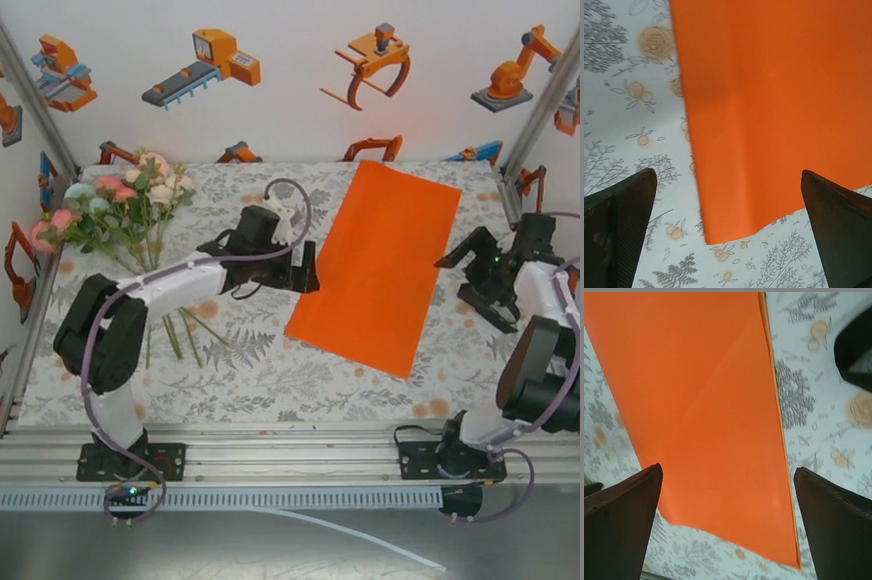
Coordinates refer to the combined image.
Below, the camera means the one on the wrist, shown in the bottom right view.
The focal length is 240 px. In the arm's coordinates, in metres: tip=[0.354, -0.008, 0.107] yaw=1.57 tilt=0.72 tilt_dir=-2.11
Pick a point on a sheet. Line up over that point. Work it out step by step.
Sheet: pixel (698, 397)
Spot straight below the gripper: (794, 418)
Gap right in the image ≈ -0.112 m
Gap up in the image ≈ -0.004 m
Image right, in the arm's axes = (cos(yaw), sin(yaw)) = (cos(1.57), sin(1.57)) = (0.001, 1.000)
Image up, in the arm's axes = (-sin(yaw), cos(yaw)) = (-1.000, 0.001)
Move = gap right × image right + gap up × image up = -0.112 × (0.001, 1.000) + (-0.004) × (-1.000, 0.001) = (0.004, -0.112) m
Target = tip + move = (0.354, -0.008) + (0.004, -0.112) = (0.358, -0.120) m
Length of the move = √(0.004² + (-0.112)²) = 0.112 m
Lined up before the move (within 0.02 m)? 0.112 ≥ 0.02, so no
